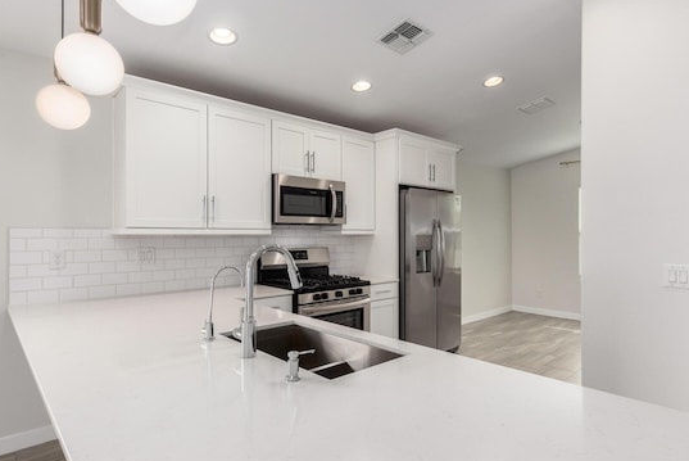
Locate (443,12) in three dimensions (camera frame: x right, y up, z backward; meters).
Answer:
(0.62, 1.36, -2.50)

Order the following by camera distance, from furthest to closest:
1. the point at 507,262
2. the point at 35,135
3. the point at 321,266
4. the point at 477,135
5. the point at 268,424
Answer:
the point at 507,262
the point at 477,135
the point at 321,266
the point at 35,135
the point at 268,424

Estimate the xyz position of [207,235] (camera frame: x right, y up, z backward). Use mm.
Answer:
(-1098, -40, -3302)

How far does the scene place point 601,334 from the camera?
2.31 meters

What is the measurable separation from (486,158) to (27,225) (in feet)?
17.8

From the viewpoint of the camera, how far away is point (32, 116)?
8.71ft

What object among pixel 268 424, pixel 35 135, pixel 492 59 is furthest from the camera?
pixel 492 59

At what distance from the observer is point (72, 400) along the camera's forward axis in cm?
112

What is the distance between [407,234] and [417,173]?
670 mm

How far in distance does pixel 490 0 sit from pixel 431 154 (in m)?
2.04

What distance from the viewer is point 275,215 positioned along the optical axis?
3.34 metres

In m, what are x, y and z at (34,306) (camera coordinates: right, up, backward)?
(-1.92, -0.47, -2.59)

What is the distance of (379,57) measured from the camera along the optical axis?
2993 mm

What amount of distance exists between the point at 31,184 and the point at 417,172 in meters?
3.18

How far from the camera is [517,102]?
13.3 feet

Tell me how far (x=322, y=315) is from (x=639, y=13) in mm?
2824

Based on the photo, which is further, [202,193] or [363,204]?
[363,204]

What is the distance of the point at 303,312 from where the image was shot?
314cm

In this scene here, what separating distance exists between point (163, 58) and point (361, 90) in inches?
61.3

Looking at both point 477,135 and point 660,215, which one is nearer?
point 660,215

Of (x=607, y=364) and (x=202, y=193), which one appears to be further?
(x=202, y=193)

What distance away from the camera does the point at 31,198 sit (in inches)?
104

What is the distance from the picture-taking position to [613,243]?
2.26 metres
